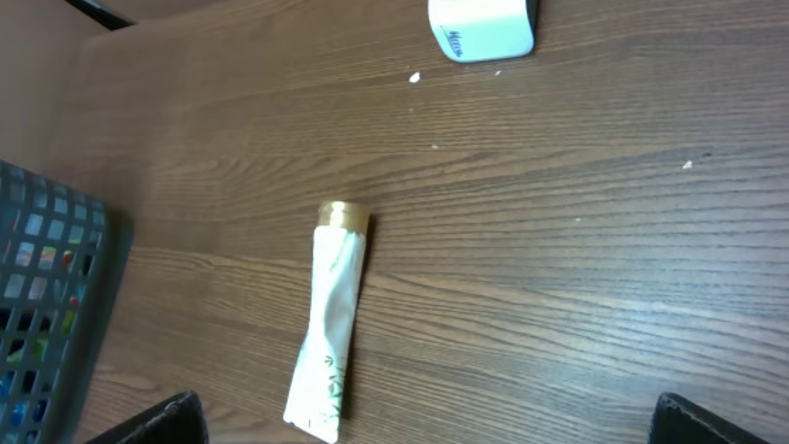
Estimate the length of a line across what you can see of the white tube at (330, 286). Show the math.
True size: about 21.1 cm
Opposite edges: (309, 433), (343, 201)
Apparent size = sqrt((343 - 309)^2 + (433 - 201)^2) = 234 px
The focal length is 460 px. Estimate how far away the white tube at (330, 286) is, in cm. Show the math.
Depth = focal length * true size / apparent size = 460 * 21.1 / 234 = 41.5 cm
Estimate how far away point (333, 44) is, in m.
0.543
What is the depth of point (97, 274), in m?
0.607
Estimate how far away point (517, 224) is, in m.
0.389
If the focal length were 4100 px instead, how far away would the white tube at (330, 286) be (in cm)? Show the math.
Depth = focal length * true size / apparent size = 4100 * 21.1 / 234 = 369.7 cm
